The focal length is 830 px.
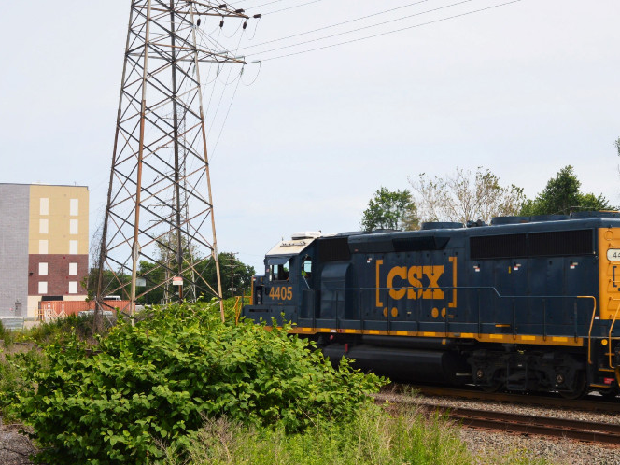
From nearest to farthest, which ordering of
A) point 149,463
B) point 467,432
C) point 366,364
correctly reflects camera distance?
point 149,463 < point 467,432 < point 366,364

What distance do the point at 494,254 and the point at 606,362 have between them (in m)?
3.74

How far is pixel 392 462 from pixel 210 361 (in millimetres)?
2493

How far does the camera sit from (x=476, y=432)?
13480 mm

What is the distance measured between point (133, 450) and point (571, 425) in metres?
7.77

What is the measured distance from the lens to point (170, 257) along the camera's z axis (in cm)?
4279

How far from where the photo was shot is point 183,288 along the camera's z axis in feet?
110

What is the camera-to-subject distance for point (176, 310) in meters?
11.0

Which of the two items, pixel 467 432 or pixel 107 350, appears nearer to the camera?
pixel 107 350

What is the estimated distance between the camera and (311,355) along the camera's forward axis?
10890 millimetres

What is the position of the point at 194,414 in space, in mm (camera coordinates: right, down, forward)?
(-1296, 2054, 9648)

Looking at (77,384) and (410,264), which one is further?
(410,264)

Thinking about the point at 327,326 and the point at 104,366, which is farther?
the point at 327,326

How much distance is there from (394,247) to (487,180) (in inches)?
1450

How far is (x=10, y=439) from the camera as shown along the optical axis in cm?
1383

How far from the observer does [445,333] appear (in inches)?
773

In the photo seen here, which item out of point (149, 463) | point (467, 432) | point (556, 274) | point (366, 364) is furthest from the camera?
point (366, 364)

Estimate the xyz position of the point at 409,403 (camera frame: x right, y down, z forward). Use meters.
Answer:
(1.82, 3.12, 15.21)

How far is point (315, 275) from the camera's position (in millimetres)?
23673

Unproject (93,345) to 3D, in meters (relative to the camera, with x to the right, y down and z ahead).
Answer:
(-2.95, 1.54, 11.77)

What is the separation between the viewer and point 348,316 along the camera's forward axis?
880 inches

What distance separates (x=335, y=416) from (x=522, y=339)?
28.8 feet

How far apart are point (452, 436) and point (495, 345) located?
28.7 feet
